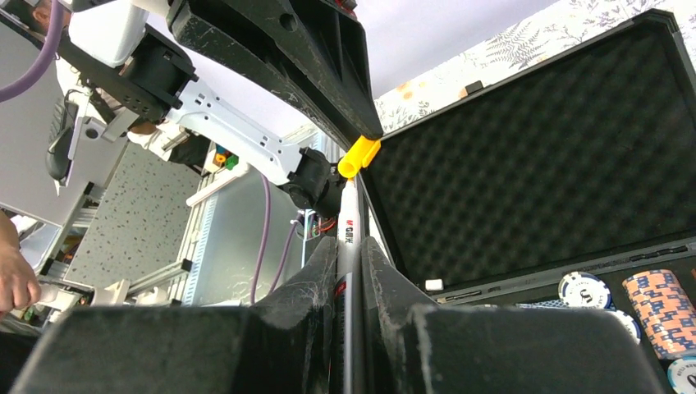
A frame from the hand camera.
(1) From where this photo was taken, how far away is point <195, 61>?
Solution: 77.4 cm
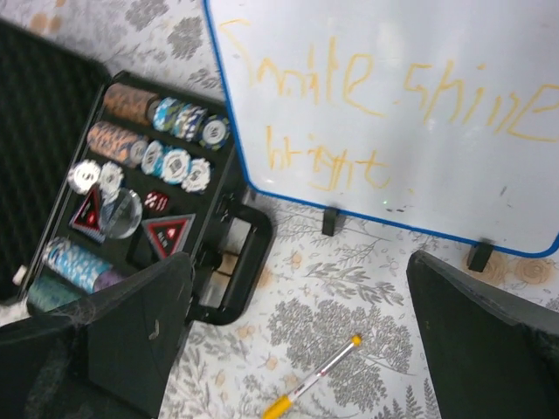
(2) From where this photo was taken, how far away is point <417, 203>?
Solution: 33.2 cm
